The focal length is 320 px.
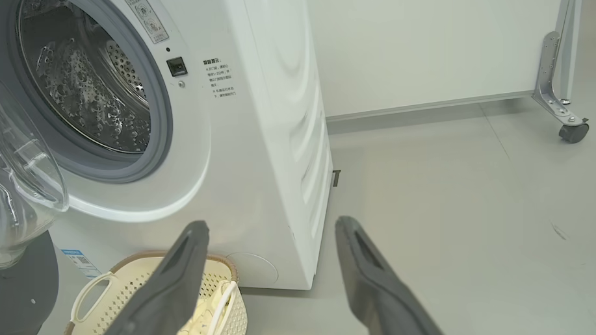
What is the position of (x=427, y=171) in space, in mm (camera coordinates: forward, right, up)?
(889, 339, -10)

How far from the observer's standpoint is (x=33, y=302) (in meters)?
0.332

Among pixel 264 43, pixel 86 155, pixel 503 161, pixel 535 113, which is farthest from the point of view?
pixel 535 113

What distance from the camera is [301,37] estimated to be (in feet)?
1.986

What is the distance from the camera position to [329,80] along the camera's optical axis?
1.031 metres

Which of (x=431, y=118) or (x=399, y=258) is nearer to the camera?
(x=399, y=258)

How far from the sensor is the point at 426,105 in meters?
1.043

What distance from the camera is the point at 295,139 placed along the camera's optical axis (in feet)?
1.807

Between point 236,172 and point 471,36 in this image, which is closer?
point 236,172

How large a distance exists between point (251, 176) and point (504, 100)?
986 millimetres

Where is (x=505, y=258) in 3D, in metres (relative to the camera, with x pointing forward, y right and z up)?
(0.622, 0.384, -0.169)

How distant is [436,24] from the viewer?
911mm

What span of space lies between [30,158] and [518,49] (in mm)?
1114

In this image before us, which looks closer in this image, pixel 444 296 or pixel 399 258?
pixel 444 296

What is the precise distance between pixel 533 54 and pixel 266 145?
0.880 meters

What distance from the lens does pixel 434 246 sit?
67.6 cm

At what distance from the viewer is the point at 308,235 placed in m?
0.601

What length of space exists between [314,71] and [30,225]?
1.933ft

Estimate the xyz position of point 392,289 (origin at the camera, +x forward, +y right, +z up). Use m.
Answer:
(0.085, 0.024, -0.032)

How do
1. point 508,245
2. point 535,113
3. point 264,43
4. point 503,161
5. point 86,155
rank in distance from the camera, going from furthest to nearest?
point 535,113 → point 503,161 → point 508,245 → point 86,155 → point 264,43

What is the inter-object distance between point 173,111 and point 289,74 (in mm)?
195

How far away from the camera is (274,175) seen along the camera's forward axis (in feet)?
1.497

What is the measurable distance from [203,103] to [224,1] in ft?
0.424
